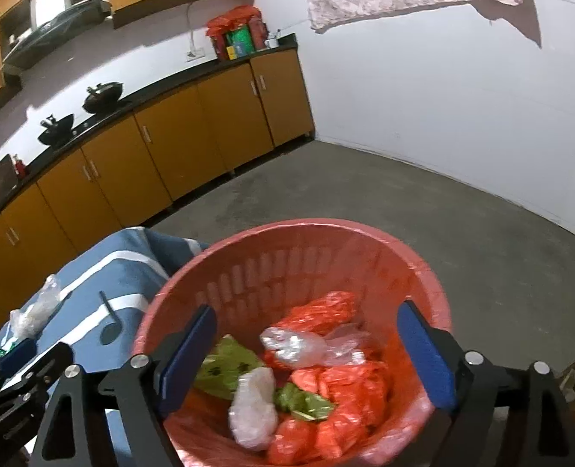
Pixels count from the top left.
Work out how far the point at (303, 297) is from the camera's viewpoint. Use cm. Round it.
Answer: Looks like 35 centimetres.
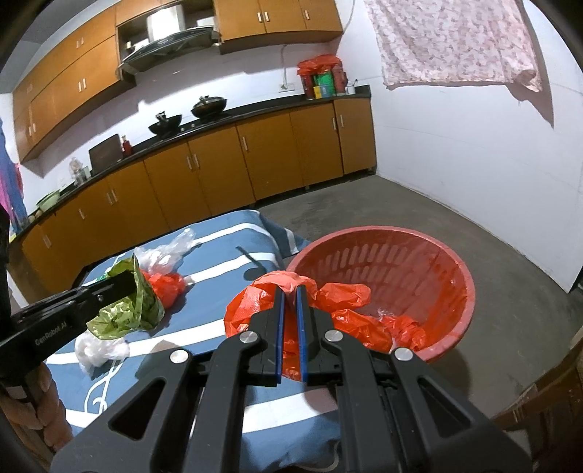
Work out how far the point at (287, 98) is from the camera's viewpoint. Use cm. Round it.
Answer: Looks like 194 centimetres.
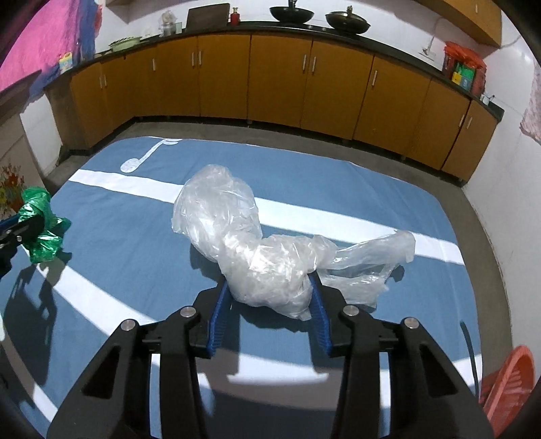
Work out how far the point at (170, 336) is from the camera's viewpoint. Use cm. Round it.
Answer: Looks like 6 centimetres.
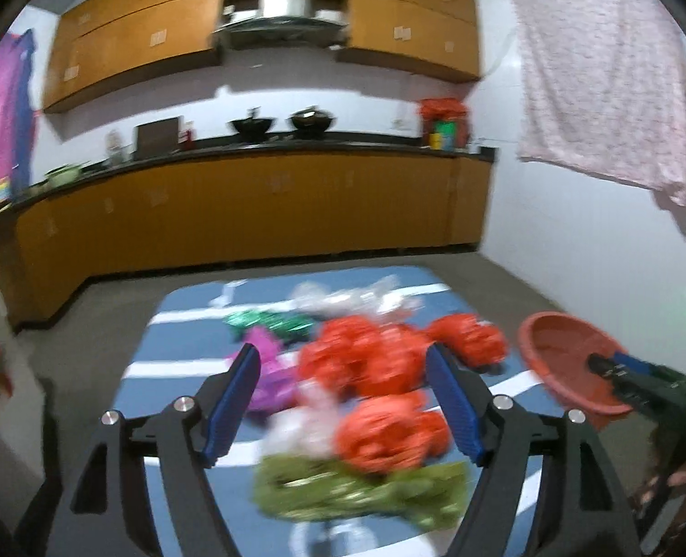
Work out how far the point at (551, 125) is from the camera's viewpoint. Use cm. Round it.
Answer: Looks like 116 centimetres.
